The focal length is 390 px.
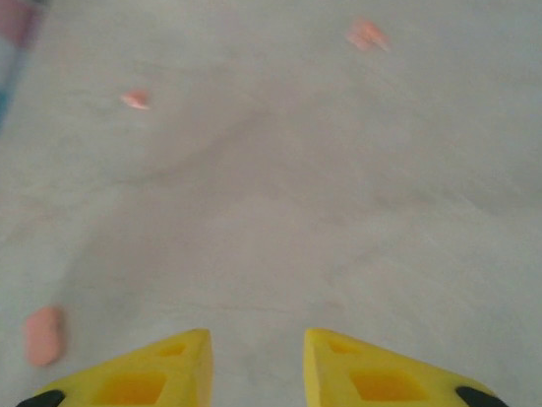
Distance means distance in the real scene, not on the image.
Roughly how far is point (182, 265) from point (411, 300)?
7.92 inches

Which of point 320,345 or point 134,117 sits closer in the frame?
point 320,345

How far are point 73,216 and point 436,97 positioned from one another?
0.410m

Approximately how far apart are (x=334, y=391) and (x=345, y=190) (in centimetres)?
24.8

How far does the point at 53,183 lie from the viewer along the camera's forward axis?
0.497m

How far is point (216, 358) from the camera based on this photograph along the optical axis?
0.316 meters

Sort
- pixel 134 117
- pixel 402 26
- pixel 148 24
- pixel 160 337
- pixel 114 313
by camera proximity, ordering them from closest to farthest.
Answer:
pixel 402 26 → pixel 160 337 → pixel 114 313 → pixel 134 117 → pixel 148 24

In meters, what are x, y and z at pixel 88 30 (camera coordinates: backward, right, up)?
(-0.565, -0.276, 0.262)

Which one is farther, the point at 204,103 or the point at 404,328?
the point at 204,103

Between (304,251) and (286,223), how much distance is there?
2.9 centimetres

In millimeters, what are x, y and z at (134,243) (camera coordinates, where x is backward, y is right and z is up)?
(-395, -142, -42)

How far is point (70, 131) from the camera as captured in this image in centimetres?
51.2

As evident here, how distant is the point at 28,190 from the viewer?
523mm

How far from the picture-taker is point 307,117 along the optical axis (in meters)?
0.338

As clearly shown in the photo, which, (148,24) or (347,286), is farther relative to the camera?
(148,24)

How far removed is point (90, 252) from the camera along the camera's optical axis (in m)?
0.424

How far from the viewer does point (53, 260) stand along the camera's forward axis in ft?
1.484

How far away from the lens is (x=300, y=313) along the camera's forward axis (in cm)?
29.3

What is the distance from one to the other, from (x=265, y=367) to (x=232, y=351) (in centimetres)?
3.2

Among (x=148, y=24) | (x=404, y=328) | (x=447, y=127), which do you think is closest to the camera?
(x=404, y=328)

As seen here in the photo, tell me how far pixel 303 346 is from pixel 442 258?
0.115 meters

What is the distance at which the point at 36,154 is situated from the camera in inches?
21.18

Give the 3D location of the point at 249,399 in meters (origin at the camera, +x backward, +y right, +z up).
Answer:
(-0.293, -0.017, -0.149)
